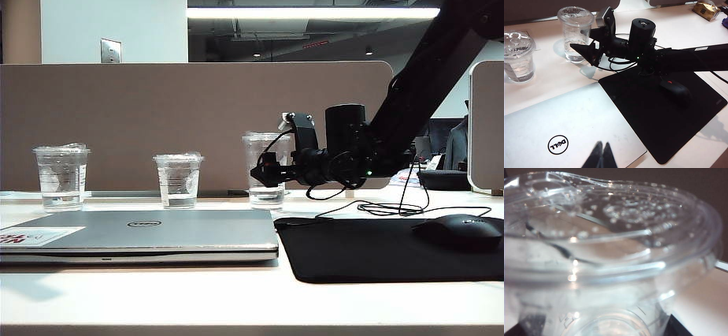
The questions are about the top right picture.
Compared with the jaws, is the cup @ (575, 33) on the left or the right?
left
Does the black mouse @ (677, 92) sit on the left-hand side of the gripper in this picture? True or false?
false
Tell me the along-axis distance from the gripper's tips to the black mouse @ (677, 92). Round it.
35 centimetres
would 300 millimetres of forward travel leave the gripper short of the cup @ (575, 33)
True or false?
true
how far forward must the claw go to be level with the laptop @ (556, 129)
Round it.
19 centimetres
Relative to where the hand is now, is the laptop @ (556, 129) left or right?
left
